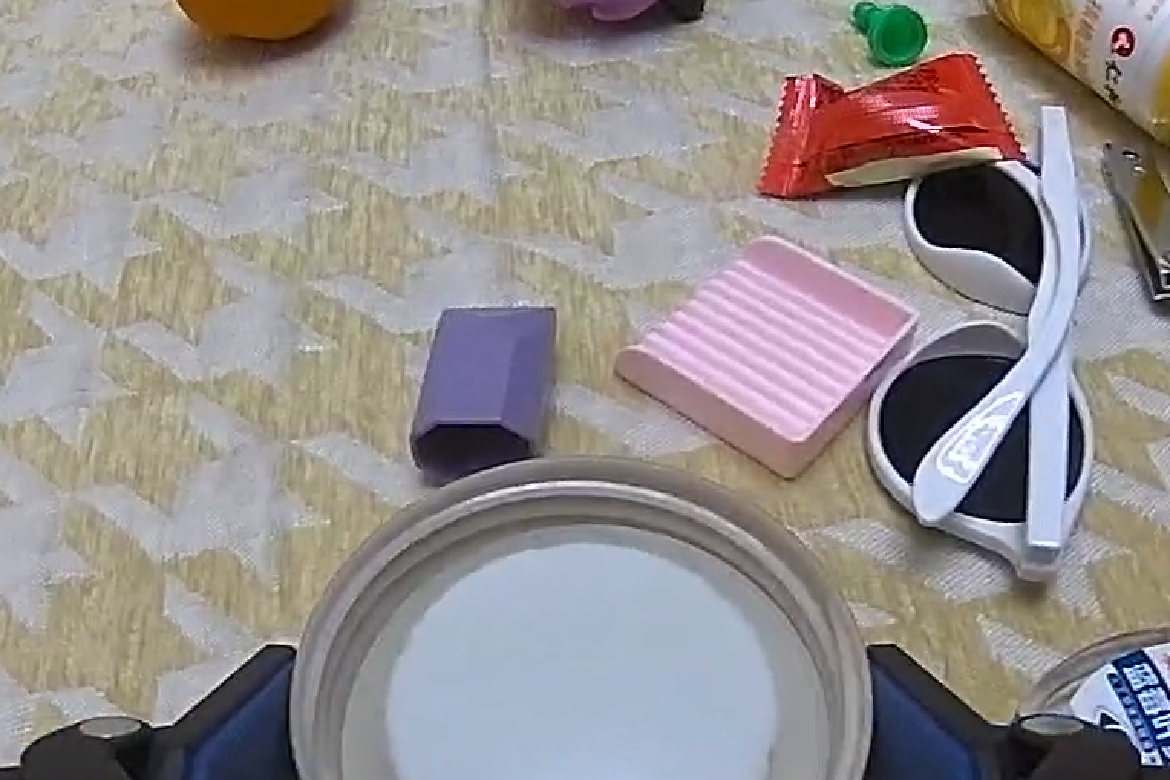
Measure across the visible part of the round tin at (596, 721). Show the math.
Real size ~ 7.1 cm
Endpoints: (291, 721), (869, 721)
Size in the image = 869 - 291 = 578 px
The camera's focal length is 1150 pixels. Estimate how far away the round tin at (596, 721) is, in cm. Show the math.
Distance from the camera = focal length * real size / size in the image = 1150 * 7.1 / 578 = 14.1 cm
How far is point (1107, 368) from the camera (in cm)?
21.5
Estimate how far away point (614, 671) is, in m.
0.146
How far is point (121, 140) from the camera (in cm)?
28.4
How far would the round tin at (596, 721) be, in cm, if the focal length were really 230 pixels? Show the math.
Distance from the camera = focal length * real size / size in the image = 230 * 7.1 / 578 = 2.8 cm
